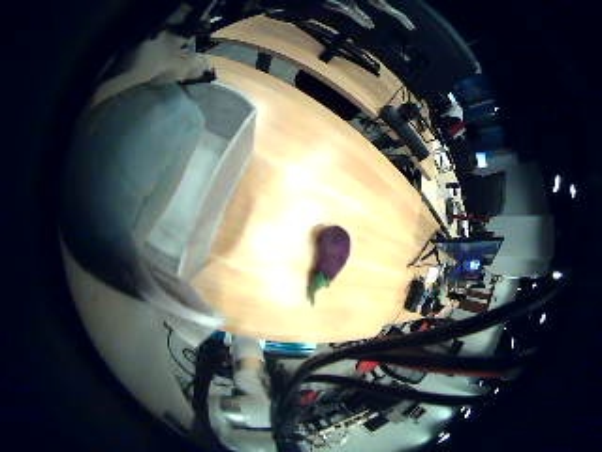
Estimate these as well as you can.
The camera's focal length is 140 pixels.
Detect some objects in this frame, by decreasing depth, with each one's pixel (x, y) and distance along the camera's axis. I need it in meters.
1. purple eggplant: [332, 242]; 0.328 m
2. gray plastic bin: [232, 144]; 0.170 m

